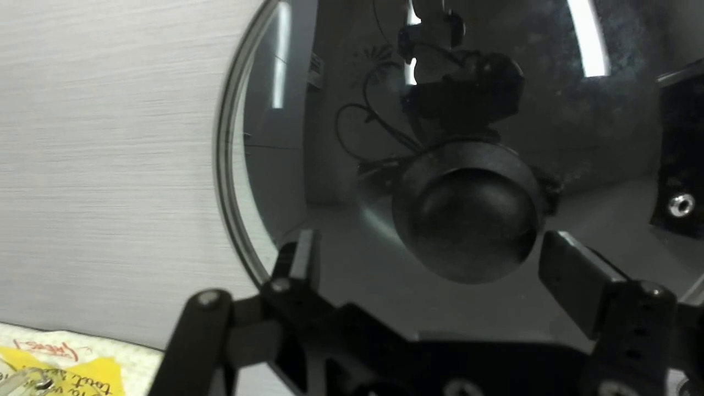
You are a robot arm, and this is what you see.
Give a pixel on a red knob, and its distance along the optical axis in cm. I don't see the red knob anywhere in the frame.
